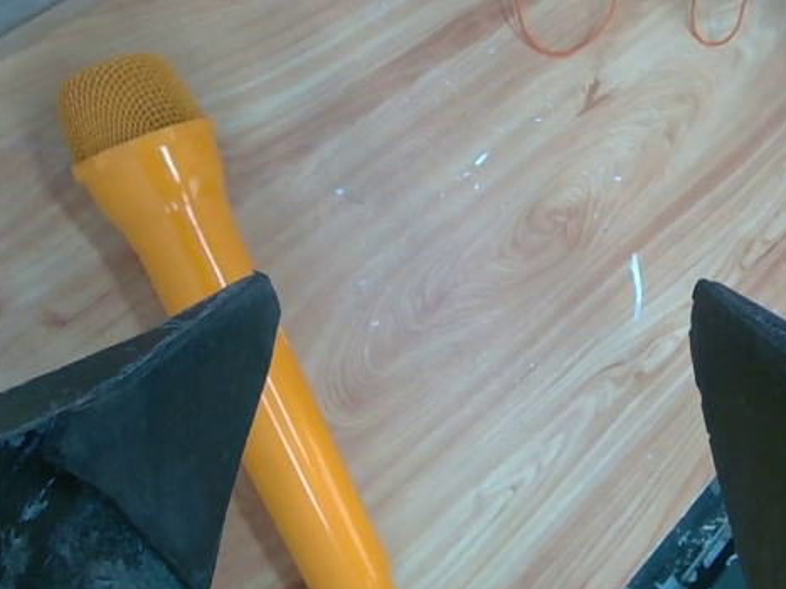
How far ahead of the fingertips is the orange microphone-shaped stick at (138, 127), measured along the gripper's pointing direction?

8.9 centimetres

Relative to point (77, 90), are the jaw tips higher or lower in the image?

lower

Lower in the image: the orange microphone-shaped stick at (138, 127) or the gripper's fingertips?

the gripper's fingertips

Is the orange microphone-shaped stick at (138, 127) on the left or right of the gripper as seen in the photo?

left

